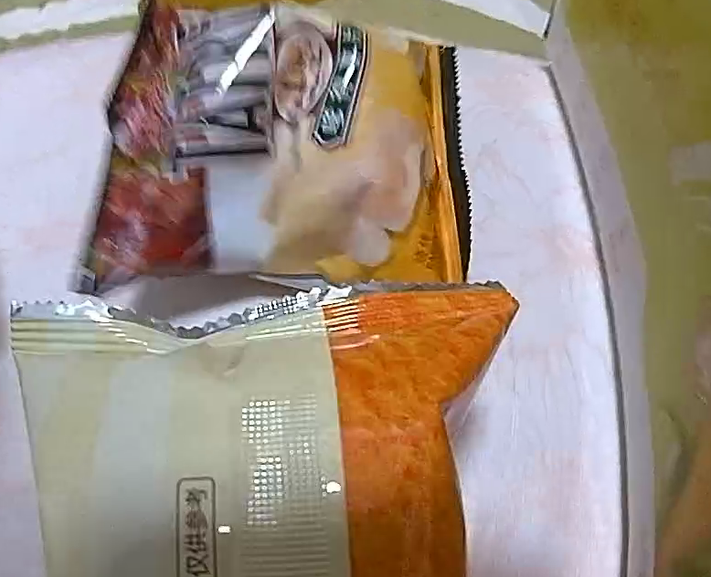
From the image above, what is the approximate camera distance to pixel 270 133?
15.5 cm

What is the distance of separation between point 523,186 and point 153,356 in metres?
0.17

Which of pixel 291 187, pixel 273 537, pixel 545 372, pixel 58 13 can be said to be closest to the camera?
pixel 273 537

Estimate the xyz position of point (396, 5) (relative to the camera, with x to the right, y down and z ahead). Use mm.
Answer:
(49, -275, 491)

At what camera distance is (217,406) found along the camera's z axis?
0.08 meters

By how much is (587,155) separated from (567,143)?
1.5 centimetres

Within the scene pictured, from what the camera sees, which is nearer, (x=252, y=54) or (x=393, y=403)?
(x=393, y=403)

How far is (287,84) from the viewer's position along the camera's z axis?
156 millimetres

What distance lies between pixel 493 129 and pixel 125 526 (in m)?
0.20

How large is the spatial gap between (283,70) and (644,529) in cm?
17.3

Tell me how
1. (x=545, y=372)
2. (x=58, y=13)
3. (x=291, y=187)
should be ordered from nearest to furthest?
1. (x=291, y=187)
2. (x=545, y=372)
3. (x=58, y=13)

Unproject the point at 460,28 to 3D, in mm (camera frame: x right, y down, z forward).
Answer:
(106, -248, 485)

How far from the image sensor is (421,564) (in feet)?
0.24

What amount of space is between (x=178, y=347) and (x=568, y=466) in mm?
131

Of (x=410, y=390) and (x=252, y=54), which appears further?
(x=252, y=54)

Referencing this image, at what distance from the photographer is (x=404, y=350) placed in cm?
9.0

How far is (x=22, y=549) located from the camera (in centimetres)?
14.1

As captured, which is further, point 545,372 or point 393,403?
point 545,372

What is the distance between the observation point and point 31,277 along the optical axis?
0.610 feet

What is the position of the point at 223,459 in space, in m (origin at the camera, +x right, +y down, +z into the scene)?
(-0.019, 0.025, 0.077)

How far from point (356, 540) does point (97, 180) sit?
0.19m

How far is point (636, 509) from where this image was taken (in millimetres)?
153

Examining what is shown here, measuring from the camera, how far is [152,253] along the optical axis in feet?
0.51
